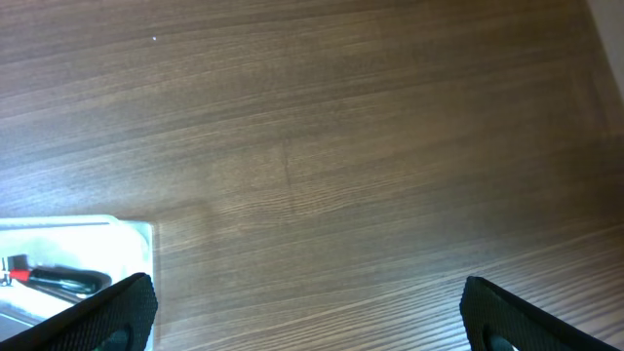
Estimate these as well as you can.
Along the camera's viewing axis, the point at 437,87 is 17 in out.
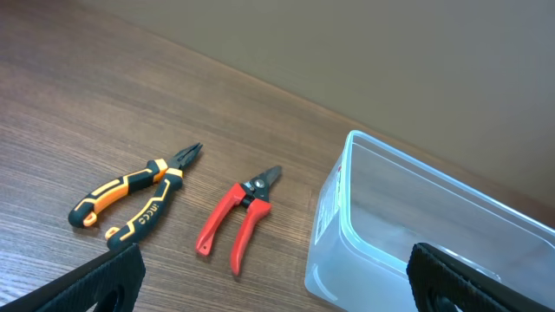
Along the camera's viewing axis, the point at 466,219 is 14 in out.
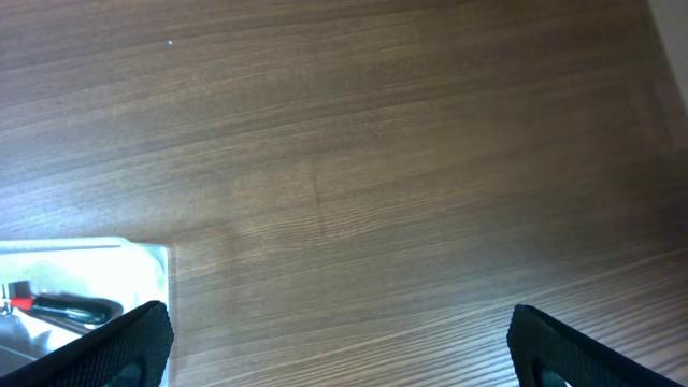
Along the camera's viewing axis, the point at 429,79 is 17 in out.
